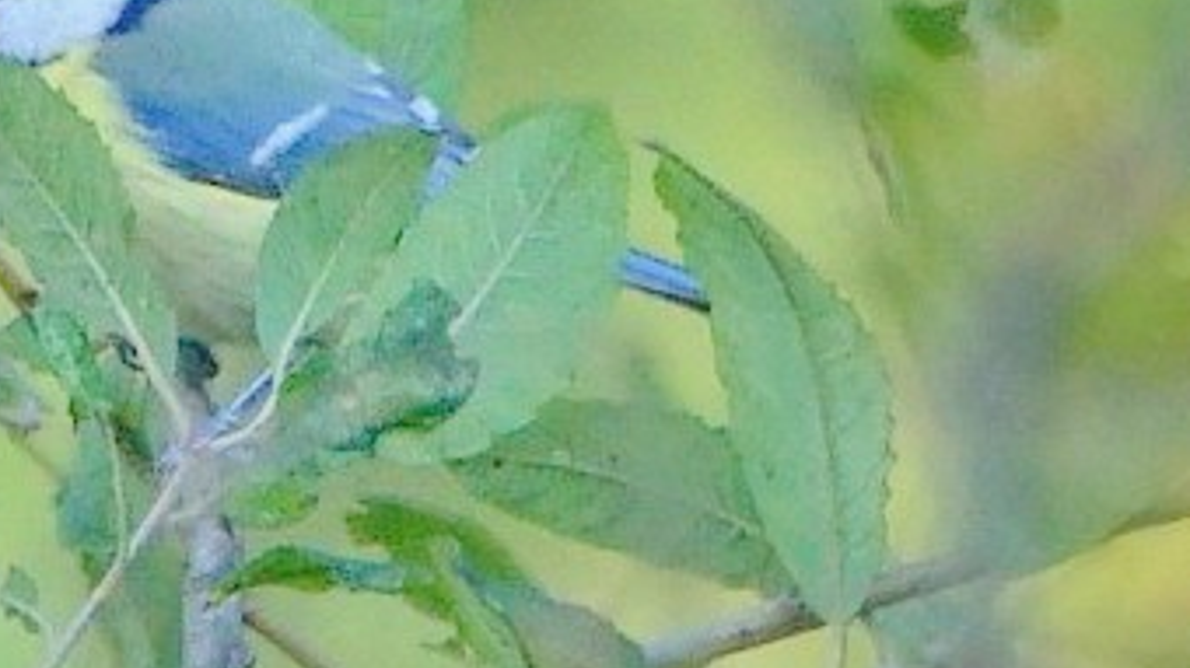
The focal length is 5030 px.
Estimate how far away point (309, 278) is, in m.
0.67
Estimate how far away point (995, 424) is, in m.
0.52
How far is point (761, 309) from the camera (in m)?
0.65
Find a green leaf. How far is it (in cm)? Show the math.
Location: (792, 393)
Opposite edges: (673, 155), (862, 599)
Apparent span = √((862 − 673)² + (599 − 155)²) = 483 px
True span ≈ 6.2 cm
Depth = focal length × true span ÷ apparent span = 5030 × 6.2 ÷ 483 = 64.6 cm
